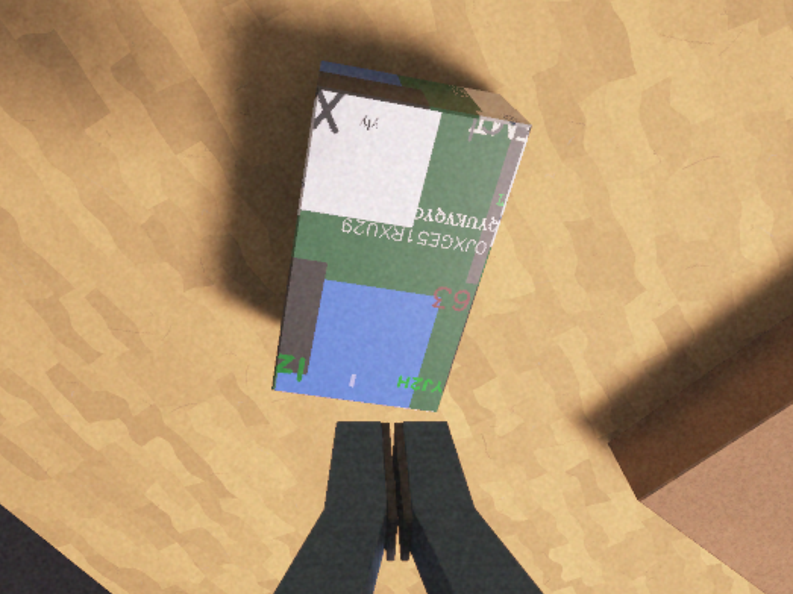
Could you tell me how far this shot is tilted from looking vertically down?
About 31 degrees
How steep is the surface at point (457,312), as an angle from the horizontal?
About 0 degrees
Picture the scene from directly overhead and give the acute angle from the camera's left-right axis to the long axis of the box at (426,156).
About 77 degrees
